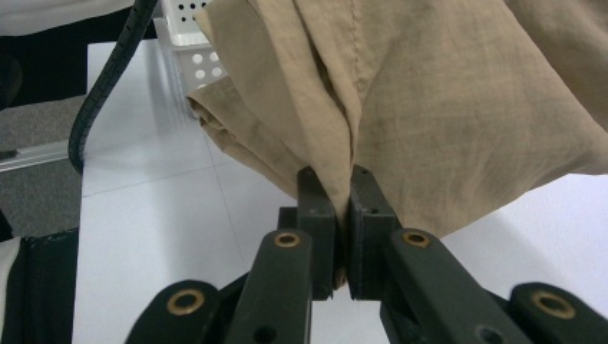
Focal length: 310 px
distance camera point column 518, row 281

233 mm

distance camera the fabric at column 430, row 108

117 mm

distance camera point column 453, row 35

116 mm

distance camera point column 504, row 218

270 mm

